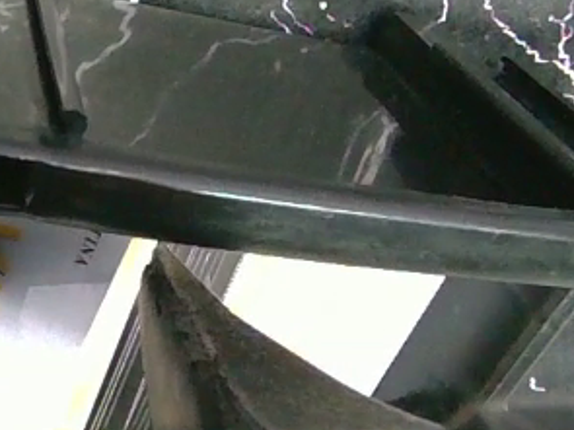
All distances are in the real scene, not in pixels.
Any idea how far point <197, 185> is from point <331, 407>? Round it.
Answer:
3 cm
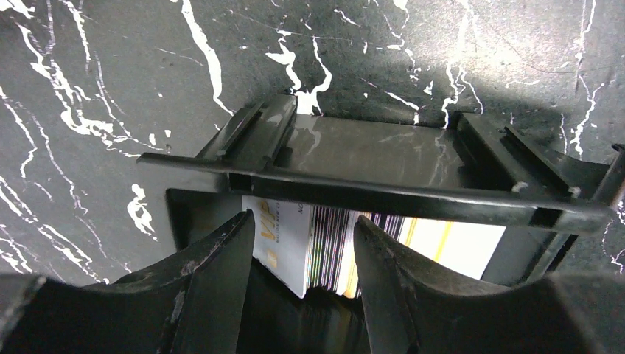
Any idea how far point <231, 226> is from point <234, 272>? Round it.
Answer:
2 cm
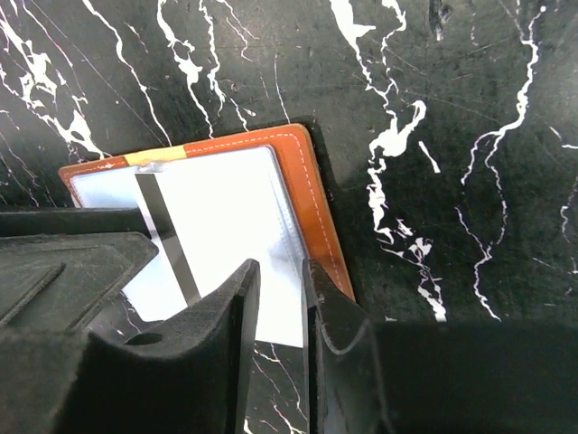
Any idea how far point <422, 230> is from point <196, 88>? Round it.
Answer:
10 cm
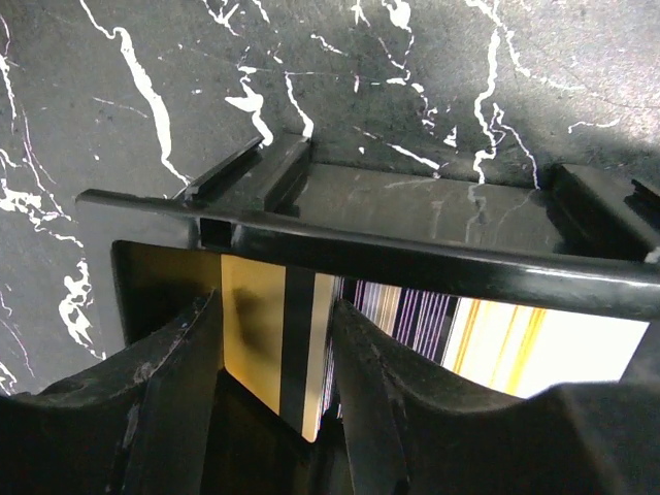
Any idea how far point <531, 80> is from point <419, 34>? Round it.
Answer:
4 cm
